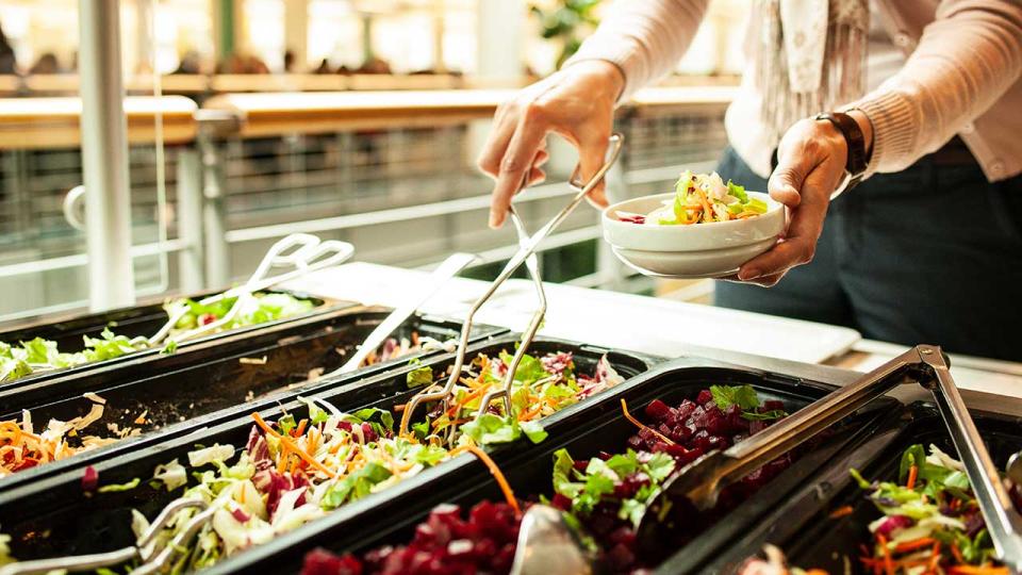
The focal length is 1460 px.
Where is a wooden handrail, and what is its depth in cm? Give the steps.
Position in the image: (425, 108)
Edge pixels: (212, 108), (731, 95)
Size in the image = √((731 − 212)² + (108 − 95)²) = 519 px
Real size ≈ 80.0 cm
Distance = focal length × real size ÷ size in the image = 1460 × 80.0 ÷ 519 = 225.0 cm
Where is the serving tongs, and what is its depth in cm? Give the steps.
Position in the image: (500, 278)
Edge pixels: (405, 433), (615, 133)
Size in the image = √((615 − 405)² + (433 − 133)²) = 366 px
Real size ≈ 26.3 cm
Distance = focal length × real size ÷ size in the image = 1460 × 26.3 ÷ 366 = 104.9 cm
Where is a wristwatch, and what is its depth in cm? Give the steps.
Position in the image: (853, 146)
Edge pixels: (842, 112), (857, 184)
Size in the image = √((857 − 842)² + (184 − 112)²) = 74 px
Real size ≈ 5.8 cm
Distance = focal length × real size ÷ size in the image = 1460 × 5.8 ÷ 74 = 114.4 cm
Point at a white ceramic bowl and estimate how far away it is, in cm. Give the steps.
Position in the image: (689, 241)
Edge pixels: (608, 241), (776, 239)
Size in the image = √((776 − 608)² + (241 − 239)²) = 168 px
Real size ≈ 11.7 cm
Distance = focal length × real size ÷ size in the image = 1460 × 11.7 ÷ 168 = 101.7 cm
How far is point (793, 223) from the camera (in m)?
1.065
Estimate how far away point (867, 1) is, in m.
1.402
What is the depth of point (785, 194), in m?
1.039
